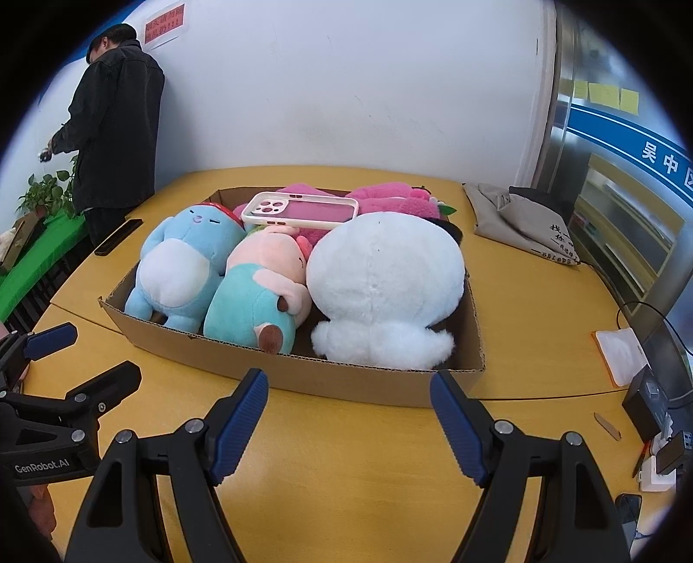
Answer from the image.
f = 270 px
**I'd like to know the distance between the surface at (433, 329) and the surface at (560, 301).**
356 millimeters

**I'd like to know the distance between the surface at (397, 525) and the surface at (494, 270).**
442 millimeters

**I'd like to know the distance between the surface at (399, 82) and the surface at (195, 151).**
817 millimeters

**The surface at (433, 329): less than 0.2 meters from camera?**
no

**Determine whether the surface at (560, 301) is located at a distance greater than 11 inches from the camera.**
yes

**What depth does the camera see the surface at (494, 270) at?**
448 millimeters

